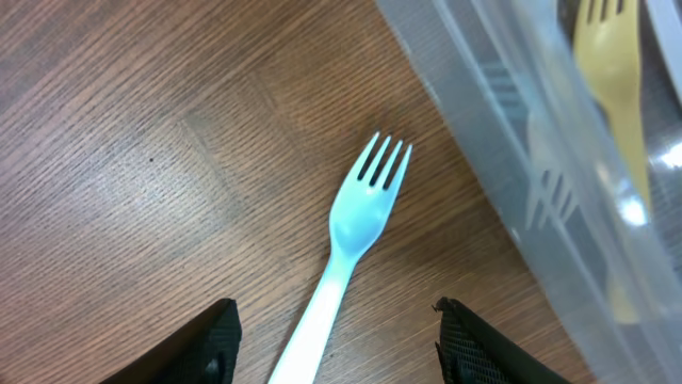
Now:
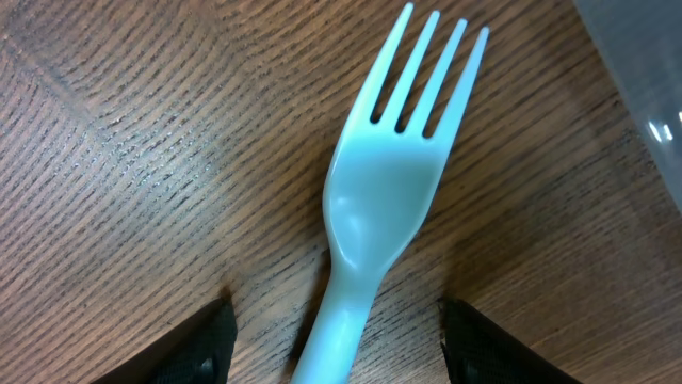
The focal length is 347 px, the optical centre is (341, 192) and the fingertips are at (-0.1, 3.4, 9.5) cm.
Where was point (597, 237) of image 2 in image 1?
[478, 252]
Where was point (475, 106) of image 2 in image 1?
[410, 176]
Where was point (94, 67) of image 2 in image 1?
[222, 139]
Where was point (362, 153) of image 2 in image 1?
[352, 194]
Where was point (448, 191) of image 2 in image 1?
[395, 218]
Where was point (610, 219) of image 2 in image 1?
[483, 242]
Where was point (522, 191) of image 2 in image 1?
[436, 222]
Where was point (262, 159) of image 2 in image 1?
[299, 192]
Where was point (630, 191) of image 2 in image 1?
[493, 228]
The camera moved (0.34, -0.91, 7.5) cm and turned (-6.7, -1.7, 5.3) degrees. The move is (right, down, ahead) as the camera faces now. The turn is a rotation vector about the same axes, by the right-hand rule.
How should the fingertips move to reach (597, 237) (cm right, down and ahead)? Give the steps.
In image 1: (478, 252)
Lens distortion: small
Corrected for the turn = (478, 252) rotated by (6.7, 1.7, -5.3) degrees = (492, 198)
Disparity in x = 492 − 597 = -105 px
Pixels from centre = 492 − 341 = 151 px
Depth = (focal length × move right − pixels from centre × move ahead) ÷ disparity = (347 × 0.34 − 151 × 7.5) ÷ (-105) = (117.98 − 1132.5) ÷ (-105) = -1014.52 ÷ (-105) = 9.7 cm
Right of the camera = (x − centre x) × depth ÷ focal length = (597 − 341) × 9.7 ÷ 347 = 7.2 cm
Down from the camera = (y − centre y) × depth ÷ focal length = (237 − 192) × 9.7 ÷ 347 = 1.3 cm
Offset = (right, down, depth) − fingertips = (7.2, 1.3, 9.7) − (-0.1, 3.4, 9.5) = (7.3, -2.1, 0.2) cm
Would closing now pinch that exact spot? no
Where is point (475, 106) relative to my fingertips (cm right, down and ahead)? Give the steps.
In image 1: (410, 176)
Lens distortion: small
Corrected for the turn = (410, 176) rotated by (6.7, 1.7, -5.3) degrees = (418, 128)
Disparity in x = 418 − 475 = -57 px
Pixels from centre = 418 − 341 = 77 px
Depth = (focal length × move right − pixels from centre × move ahead) ÷ disparity = (347 × 0.34 − 77 × 7.5) ÷ (-57) = (117.98 − 577.5) ÷ (-57) = -459.52 ÷ (-57) = 8.1 cm
Right of the camera = (x − centre x) × depth ÷ focal length = (475 − 341) × 8.1 ÷ 347 = 3.1 cm
Down from the camera = (y − centre y) × depth ÷ focal length = (106 − 192) × 8.1 ÷ 347 = -2.0 cm
Offset = (right, down, depth) − fingertips = (3.1, -2.0, 8.1) − (-0.1, 3.4, 9.5) = (3.2, -5.4, -1.4) cm
Would closing now pinch that exact spot? no
